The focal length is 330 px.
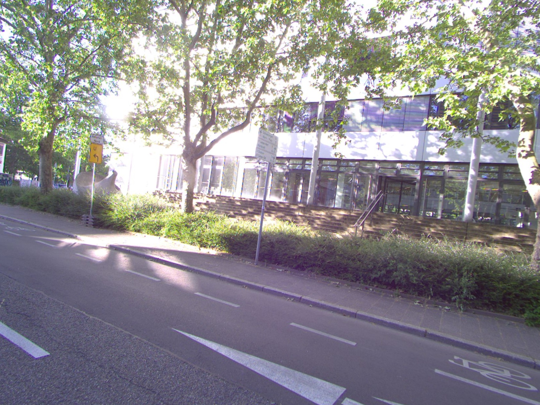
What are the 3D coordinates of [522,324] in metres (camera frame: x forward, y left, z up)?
(6.39, -4.75, -2.21)

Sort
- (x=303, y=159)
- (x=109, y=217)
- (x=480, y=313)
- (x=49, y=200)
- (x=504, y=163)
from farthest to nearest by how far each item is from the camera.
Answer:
(x=303, y=159) → (x=504, y=163) → (x=49, y=200) → (x=109, y=217) → (x=480, y=313)

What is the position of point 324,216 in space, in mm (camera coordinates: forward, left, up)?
(16810, -2709, -662)

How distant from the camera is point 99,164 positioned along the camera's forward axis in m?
13.1

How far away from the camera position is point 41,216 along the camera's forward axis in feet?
47.9

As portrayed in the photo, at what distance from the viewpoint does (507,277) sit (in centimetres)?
672

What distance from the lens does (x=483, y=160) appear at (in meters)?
18.1

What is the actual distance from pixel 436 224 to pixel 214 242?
10.2m

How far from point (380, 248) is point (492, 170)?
55.8ft

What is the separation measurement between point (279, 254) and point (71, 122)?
54.2 ft

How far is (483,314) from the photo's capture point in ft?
22.0

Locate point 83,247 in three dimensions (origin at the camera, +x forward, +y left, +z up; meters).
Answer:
(9.05, 5.19, -1.21)

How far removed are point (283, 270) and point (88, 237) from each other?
642 cm

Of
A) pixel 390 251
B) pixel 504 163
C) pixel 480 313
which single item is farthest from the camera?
pixel 504 163

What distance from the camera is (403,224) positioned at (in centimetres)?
1497

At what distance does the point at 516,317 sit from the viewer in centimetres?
652

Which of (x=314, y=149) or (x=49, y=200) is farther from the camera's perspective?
(x=314, y=149)

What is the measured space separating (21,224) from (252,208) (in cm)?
1078

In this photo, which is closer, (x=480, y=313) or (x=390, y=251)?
(x=480, y=313)

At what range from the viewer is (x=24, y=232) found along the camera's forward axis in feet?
33.5

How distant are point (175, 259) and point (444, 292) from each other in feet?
21.2

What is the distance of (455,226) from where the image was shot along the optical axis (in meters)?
14.5

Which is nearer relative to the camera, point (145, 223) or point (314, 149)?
point (145, 223)
